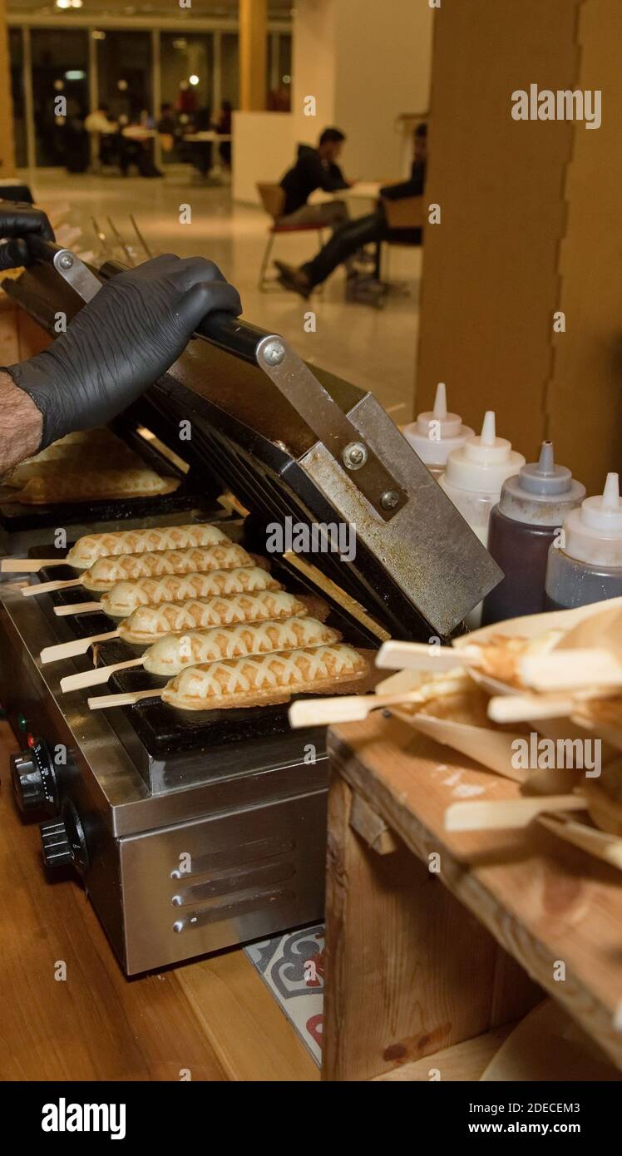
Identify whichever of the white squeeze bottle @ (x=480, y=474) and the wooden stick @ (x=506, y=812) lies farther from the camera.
The white squeeze bottle is the more distant one.

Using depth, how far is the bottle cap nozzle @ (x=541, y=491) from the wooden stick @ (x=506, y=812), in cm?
approx 43.6 cm

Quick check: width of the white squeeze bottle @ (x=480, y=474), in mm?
Looks like 57 mm.

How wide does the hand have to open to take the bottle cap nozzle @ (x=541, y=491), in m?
Approximately 0.054 m.

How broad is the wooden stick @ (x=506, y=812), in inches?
Something like 0.6 in.

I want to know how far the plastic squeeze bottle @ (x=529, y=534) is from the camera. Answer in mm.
Approximately 1232 mm.

